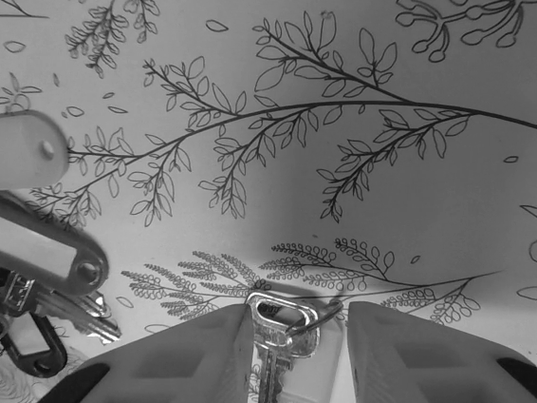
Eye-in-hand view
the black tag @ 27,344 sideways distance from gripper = 0.10m to the left
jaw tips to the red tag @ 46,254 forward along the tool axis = 0.03m
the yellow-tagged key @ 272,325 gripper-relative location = 0.01m to the left / 0.02m down / 0.01m forward
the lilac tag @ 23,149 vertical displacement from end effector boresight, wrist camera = 0.03m up
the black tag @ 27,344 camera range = 0.14m
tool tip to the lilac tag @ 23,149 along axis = 0.04m
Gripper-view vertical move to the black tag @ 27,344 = down
